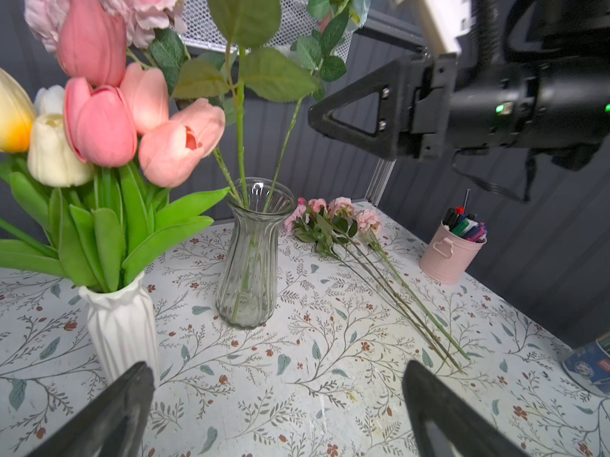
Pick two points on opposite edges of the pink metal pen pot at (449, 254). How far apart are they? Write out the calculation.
Physical size ≈ 10.8 cm
Edges: (435, 279), (460, 238)
Size in pixels = sqrt((460 - 435)^2 + (279 - 238)^2) = 48 px
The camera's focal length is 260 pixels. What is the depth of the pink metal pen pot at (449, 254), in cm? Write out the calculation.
Depth = focal length * physical size / size in pixels = 260 * 10.8 / 48 = 58.5 cm
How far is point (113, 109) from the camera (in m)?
0.141
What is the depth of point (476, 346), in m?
0.476
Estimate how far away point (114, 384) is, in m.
0.080
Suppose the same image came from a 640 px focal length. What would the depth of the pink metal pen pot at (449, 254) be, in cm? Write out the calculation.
Depth = focal length * physical size / size in pixels = 640 * 10.8 / 48 = 144.0 cm
